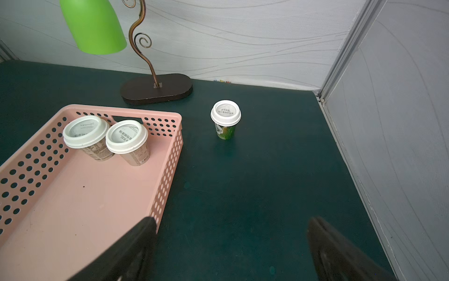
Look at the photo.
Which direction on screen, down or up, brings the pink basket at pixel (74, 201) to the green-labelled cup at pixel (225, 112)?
up
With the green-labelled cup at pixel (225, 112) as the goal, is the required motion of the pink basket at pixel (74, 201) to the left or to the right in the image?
right
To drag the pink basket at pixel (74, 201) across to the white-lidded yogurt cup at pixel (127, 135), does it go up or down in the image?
up
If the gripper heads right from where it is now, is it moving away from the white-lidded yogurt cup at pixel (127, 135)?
yes
